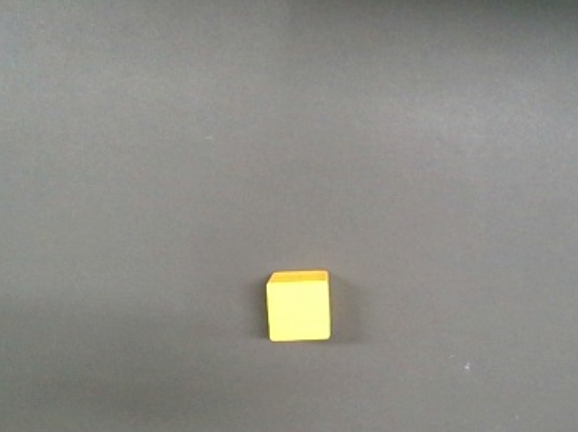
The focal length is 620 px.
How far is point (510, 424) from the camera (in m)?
0.574
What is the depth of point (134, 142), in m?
0.543
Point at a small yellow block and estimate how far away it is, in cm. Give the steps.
Pixel: (296, 292)
Opposite edges: (269, 307), (329, 304)
Span in pixels = √((329 - 269)² + (307 - 304)²) = 60 px
Actual span ≈ 5.0 cm
Distance = focal length · actual span / span in pixels = 620 · 5.0 / 60 = 51.7 cm
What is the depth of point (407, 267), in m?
0.552
